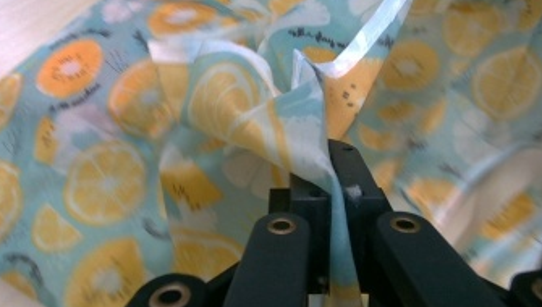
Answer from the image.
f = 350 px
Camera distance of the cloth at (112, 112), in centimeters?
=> 23.4
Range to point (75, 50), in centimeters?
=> 24.8
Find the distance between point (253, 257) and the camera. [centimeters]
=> 6.3
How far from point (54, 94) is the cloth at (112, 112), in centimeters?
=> 3.9
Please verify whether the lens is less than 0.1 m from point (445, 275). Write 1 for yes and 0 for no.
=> 1
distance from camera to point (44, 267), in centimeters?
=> 20.5
